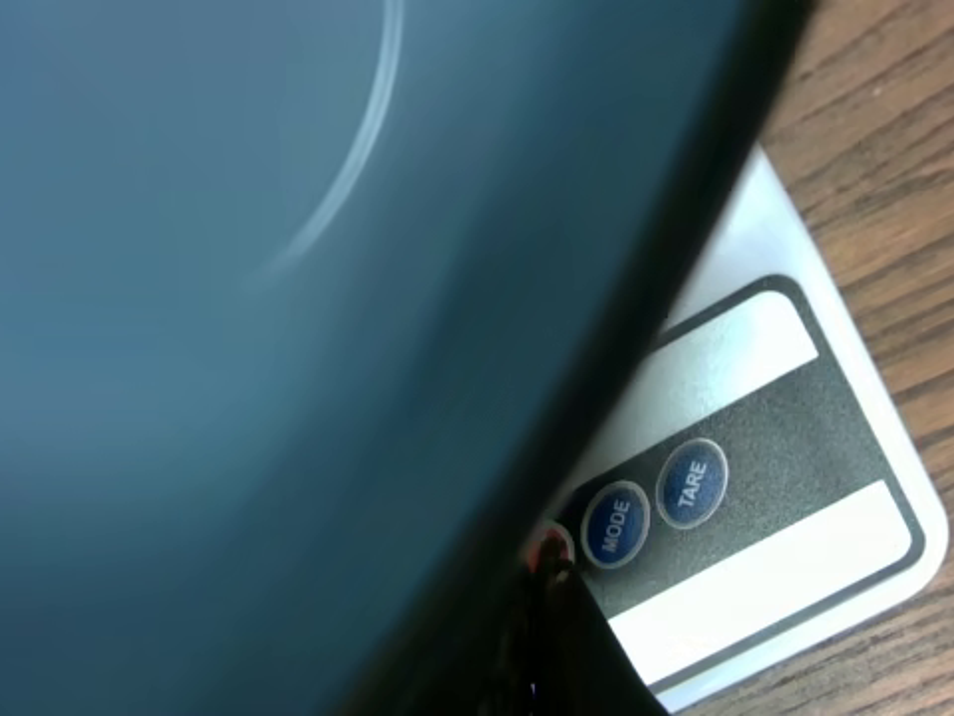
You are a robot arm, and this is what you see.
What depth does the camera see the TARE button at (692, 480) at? That's 10.5 cm.
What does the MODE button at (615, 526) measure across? 1.1 cm wide.
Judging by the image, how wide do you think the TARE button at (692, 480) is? Close to 1.4 cm.
